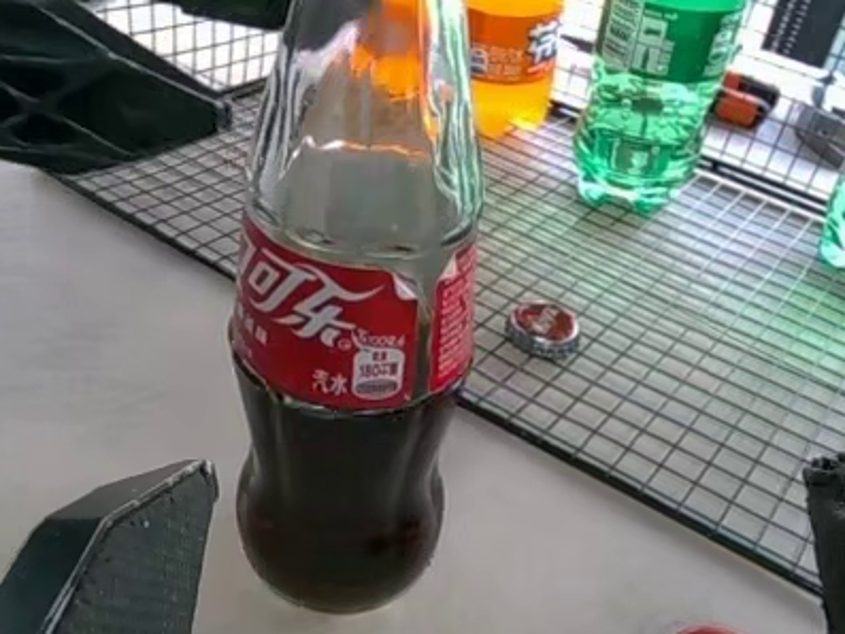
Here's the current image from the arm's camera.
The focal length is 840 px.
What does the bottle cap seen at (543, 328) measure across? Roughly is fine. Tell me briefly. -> Probably around 0.03 m.
